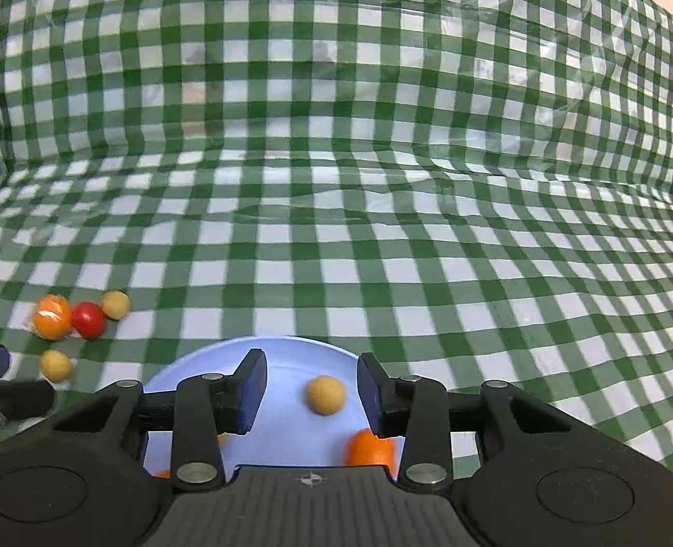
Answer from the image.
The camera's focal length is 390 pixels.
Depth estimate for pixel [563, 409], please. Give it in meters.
Approx. 0.273 meters
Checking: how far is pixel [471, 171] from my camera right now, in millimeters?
Approx. 552 millimeters
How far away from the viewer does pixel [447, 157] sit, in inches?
Approx. 22.4 inches
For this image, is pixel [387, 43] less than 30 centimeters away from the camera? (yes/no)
No
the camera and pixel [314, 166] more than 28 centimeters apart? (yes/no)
Yes
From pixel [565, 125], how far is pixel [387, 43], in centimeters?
Approx. 34.0 centimeters
